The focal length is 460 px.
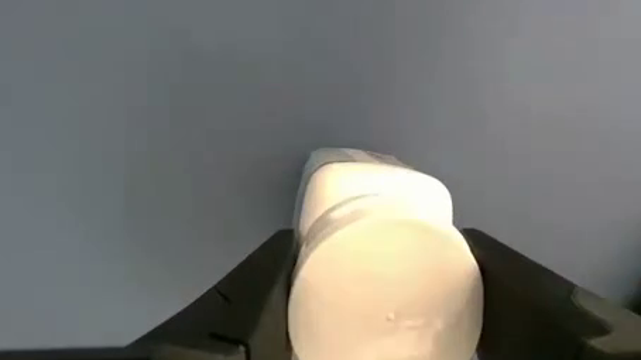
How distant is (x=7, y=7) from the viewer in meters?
0.155

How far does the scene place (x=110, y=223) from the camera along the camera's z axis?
0.167 metres

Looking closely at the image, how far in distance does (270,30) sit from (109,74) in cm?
5.7

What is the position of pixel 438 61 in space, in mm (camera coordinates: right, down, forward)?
(44, -45, 170)

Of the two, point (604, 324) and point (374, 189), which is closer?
point (604, 324)

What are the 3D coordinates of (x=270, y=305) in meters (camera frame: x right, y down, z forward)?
(-0.008, 0.020, 0.072)

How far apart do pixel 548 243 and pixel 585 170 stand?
3.4cm

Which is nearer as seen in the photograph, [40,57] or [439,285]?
[439,285]

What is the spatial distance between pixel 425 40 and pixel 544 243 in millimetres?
96

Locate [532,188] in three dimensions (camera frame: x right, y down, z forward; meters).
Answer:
(0.086, 0.003, 0.180)

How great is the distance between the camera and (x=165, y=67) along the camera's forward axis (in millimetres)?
162

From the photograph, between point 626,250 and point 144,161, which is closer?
point 144,161

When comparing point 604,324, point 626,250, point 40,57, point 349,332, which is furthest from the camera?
point 626,250

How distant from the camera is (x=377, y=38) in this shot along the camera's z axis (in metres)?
0.167

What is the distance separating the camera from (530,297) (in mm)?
72

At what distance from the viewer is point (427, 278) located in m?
0.085

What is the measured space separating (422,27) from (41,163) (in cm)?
14.3

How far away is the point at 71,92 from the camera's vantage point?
16.0cm

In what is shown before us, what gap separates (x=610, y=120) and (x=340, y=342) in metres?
0.157

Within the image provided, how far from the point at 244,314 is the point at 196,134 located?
110 mm

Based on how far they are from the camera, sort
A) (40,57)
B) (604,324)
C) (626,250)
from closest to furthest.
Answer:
(604,324) < (40,57) < (626,250)

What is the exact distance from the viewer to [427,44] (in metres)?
0.168

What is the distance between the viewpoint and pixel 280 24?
16.3cm
